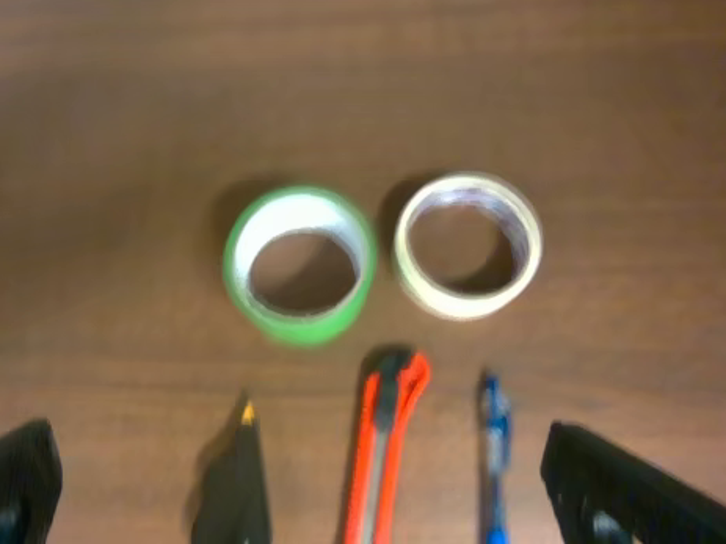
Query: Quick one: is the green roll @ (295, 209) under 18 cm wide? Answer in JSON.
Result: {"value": true}
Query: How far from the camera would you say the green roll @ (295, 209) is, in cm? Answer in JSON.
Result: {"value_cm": 33.0}
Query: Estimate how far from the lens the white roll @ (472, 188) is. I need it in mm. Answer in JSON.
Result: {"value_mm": 346}
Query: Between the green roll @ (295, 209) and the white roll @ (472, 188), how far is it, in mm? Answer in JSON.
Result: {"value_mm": 122}
